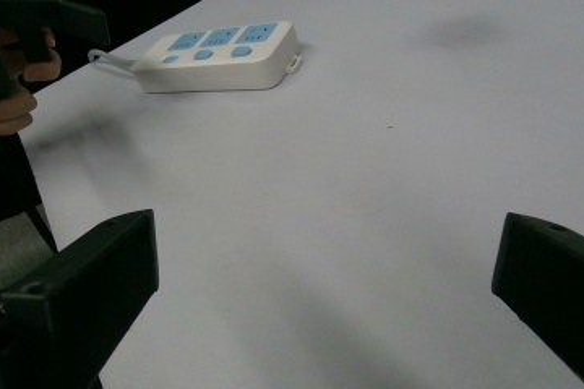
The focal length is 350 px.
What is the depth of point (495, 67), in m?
0.240
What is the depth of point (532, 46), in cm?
24.3
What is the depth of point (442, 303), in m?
0.153
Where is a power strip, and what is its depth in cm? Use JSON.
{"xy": [242, 57], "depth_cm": 29.8}
